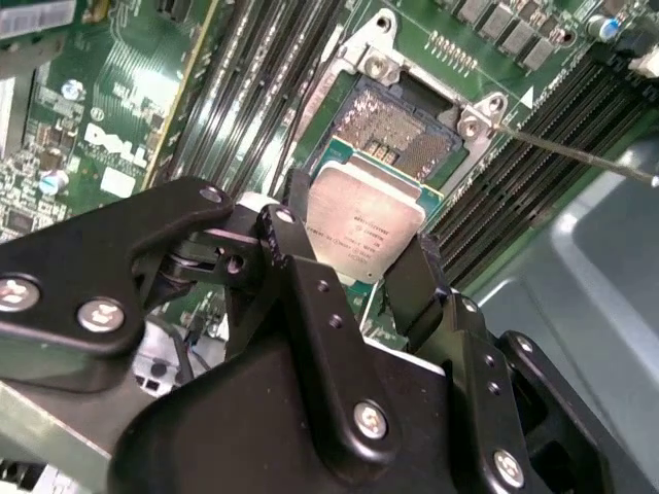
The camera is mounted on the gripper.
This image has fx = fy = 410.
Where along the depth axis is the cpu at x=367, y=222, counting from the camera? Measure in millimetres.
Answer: roughly 146mm
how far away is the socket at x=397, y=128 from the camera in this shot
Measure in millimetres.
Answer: roughly 167mm
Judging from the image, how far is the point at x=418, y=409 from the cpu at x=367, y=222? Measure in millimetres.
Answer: roughly 77mm
